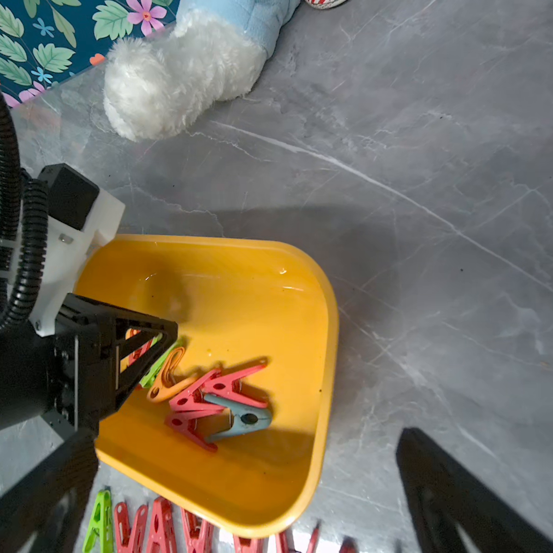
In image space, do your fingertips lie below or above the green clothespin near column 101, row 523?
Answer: The fingertips appear above the green clothespin near column 101, row 523 in the shot.
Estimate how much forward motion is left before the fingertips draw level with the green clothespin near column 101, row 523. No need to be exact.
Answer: Estimated 4 inches.
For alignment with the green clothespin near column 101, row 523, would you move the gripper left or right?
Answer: Hmm, left.
